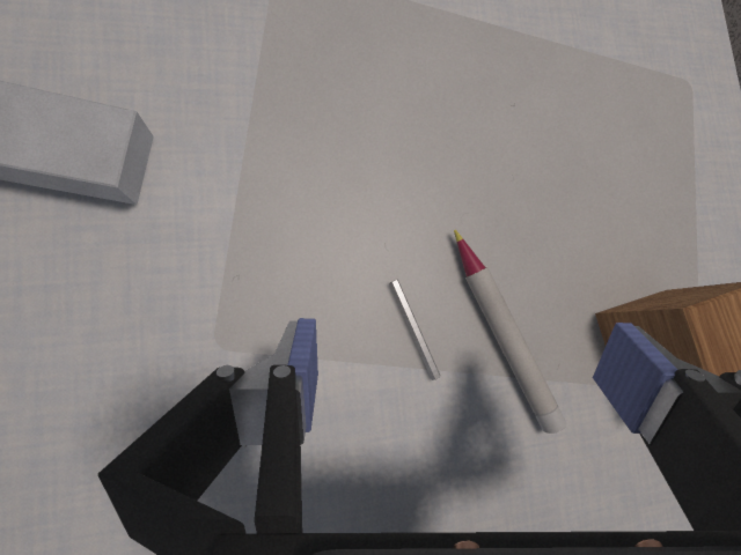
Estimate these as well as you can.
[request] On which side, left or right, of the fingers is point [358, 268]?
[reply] left
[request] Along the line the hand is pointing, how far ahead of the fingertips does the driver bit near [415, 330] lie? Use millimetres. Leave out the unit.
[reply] 62
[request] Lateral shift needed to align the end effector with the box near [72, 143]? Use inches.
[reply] 6.2 to the left
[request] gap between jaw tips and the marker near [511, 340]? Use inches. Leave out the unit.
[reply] 3.5
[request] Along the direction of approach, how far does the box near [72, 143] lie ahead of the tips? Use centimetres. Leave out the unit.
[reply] 7.1
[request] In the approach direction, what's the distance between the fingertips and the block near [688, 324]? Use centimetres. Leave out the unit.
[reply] 4.1
